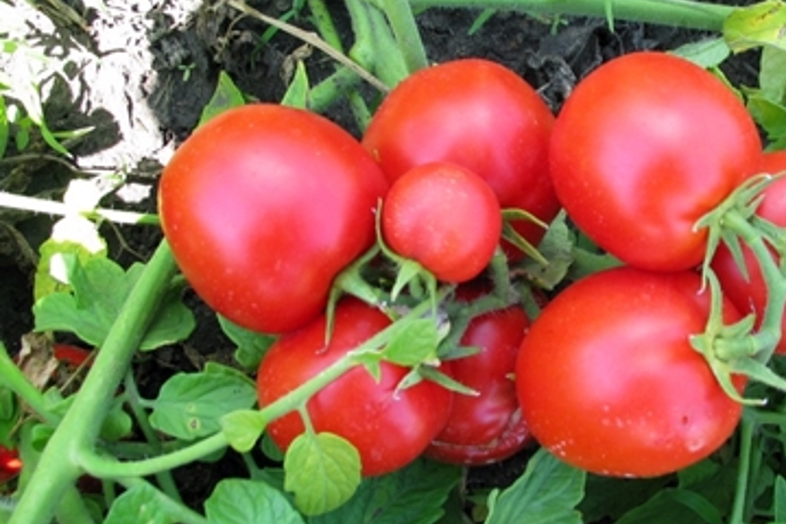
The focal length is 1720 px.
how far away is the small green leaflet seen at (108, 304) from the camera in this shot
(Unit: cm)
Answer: 55.1 cm
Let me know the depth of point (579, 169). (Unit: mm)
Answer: 493 mm
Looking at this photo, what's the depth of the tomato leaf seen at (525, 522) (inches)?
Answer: 20.9 in
